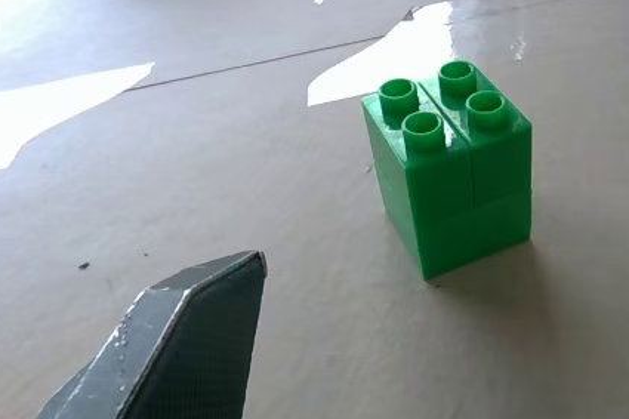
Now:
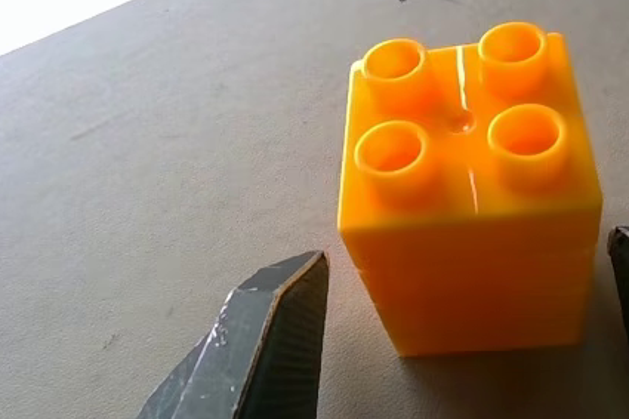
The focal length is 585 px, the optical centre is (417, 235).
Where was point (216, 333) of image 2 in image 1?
on the gripper
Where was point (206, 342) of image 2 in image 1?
on the gripper
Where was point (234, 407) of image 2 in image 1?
on the gripper
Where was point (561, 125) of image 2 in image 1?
moved
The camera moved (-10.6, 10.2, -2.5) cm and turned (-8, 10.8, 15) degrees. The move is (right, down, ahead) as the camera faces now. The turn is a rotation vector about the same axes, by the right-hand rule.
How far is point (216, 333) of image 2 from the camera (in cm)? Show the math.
In image 1: it moves with the camera, so can't triangulate
Depth ≈ 7.0 cm
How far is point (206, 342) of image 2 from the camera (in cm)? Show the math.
In image 1: it moves with the camera, so can't triangulate
Depth ≈ 6.9 cm
